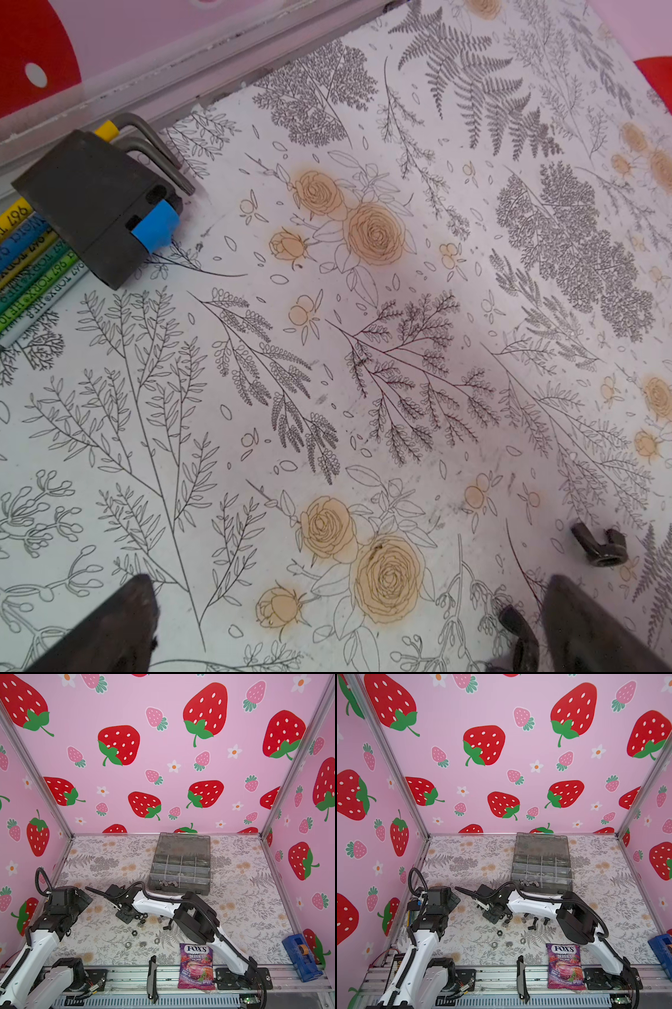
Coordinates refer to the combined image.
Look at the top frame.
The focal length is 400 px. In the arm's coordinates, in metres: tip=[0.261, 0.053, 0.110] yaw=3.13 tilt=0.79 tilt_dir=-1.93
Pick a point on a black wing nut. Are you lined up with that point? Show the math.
Black wing nut: pixel (518, 666)
Where the gripper would land if it went straight down: (277, 542)
Gap right in the picture ≈ 0.127 m
Gap up in the picture ≈ -0.063 m
Picture right, in the arm's axes = (cos(yaw), sin(yaw)) = (cos(3.13), sin(3.13)) = (-1.000, 0.012)
Picture up, in the arm's axes = (-sin(yaw), cos(yaw)) = (-0.012, -1.000)
Move = gap right × picture right + gap up × picture up = 0.127 × (-1.000, 0.012) + (-0.063) × (-0.012, -1.000) = (-0.126, 0.065) m
New position = tip + move = (0.261, 0.053) + (-0.126, 0.065) = (0.135, 0.118) m
Distance to move = √((-0.126)² + 0.065²) = 0.142 m
Lined up (within 0.02 m)? 0.142 ≥ 0.02, so no
